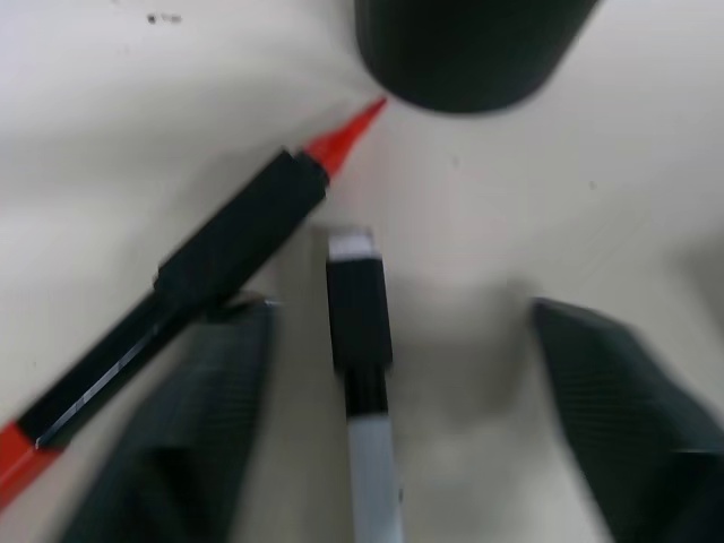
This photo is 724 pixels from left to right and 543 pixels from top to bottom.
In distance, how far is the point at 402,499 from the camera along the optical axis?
0.090 metres

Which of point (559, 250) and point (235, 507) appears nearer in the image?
point (235, 507)

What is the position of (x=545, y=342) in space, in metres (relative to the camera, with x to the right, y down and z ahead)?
(0.038, 0.014, 0.093)

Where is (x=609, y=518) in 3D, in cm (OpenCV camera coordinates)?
(3.9, 4.0, 7.2)

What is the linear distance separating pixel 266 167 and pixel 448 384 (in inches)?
2.50

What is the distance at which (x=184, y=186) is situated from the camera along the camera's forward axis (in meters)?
0.110

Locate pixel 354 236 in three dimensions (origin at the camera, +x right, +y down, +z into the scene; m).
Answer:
(-0.002, -0.009, 0.106)

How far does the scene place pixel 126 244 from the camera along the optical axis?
105 millimetres

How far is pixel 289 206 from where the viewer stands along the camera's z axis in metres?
0.102

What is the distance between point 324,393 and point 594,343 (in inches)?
2.11

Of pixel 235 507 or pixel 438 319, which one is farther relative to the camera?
pixel 438 319

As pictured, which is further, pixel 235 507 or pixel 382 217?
pixel 382 217

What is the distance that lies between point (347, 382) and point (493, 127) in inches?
3.14

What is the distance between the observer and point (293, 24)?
0.132 m

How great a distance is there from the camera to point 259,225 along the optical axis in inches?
3.92

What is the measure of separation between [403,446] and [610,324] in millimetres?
46

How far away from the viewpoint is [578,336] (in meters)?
0.082

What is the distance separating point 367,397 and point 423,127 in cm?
7.3

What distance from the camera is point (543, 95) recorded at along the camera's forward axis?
128 mm

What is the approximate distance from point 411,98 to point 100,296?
9.4 cm

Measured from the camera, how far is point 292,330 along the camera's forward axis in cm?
10.1
